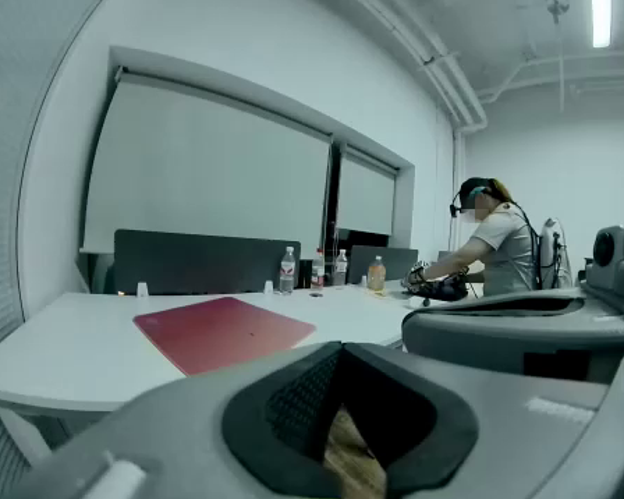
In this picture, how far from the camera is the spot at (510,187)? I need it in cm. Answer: The depth is 188 centimeters.
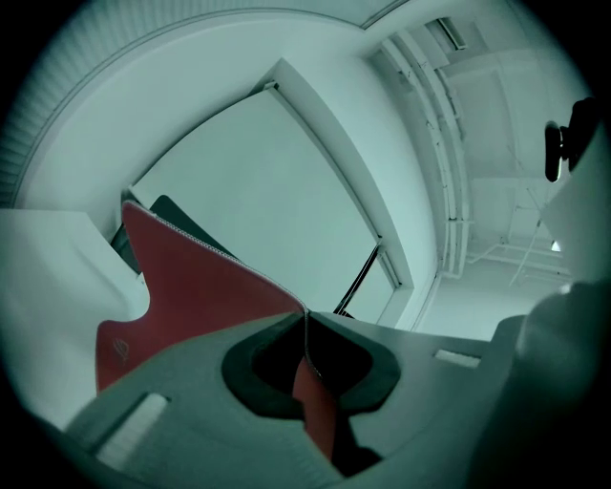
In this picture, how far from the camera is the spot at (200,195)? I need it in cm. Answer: The depth is 49 centimeters.
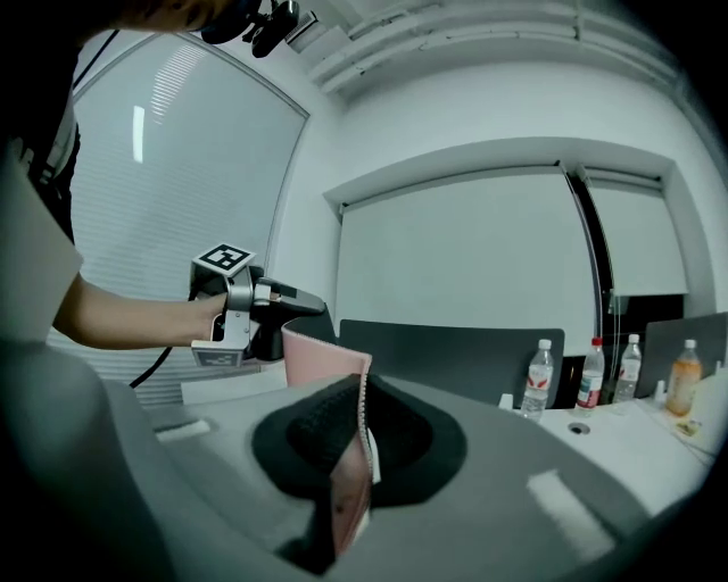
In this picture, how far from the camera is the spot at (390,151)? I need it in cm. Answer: The depth is 77 centimeters.
